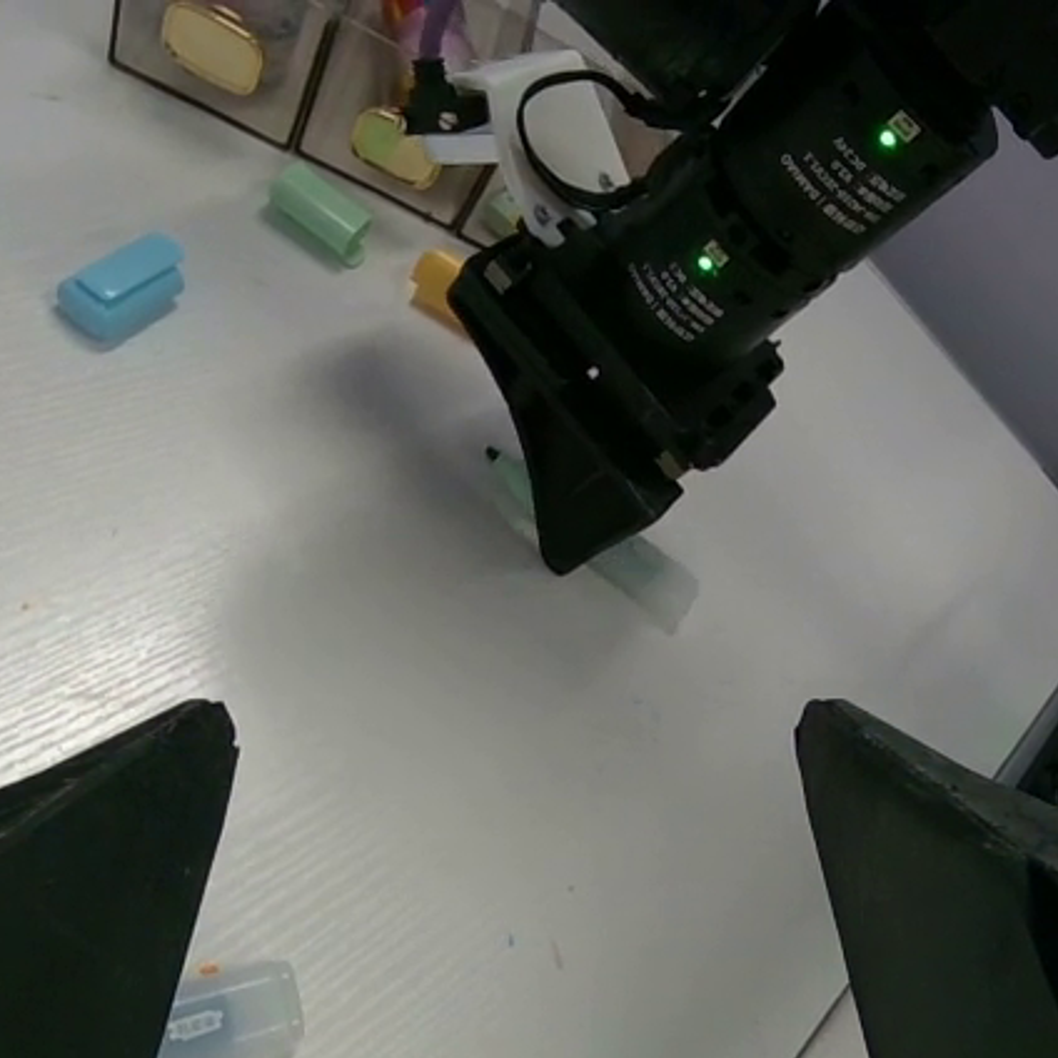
The real width of the green marker at <318, 213> is roughly 24 mm.
The camera sees the green marker at <318, 213> at a depth of 391 mm.
Measured end to end, the green marker at <318, 213> is approximately 41 mm.
The true length of the blue marker at <121, 283>, not its pixel size, is 45 mm.
The distance from the camera to the blue marker at <121, 283> is 325 mm.
The distance separating the green marker at <318, 213> and the blue marker at <121, 283> is roughly 97 mm.
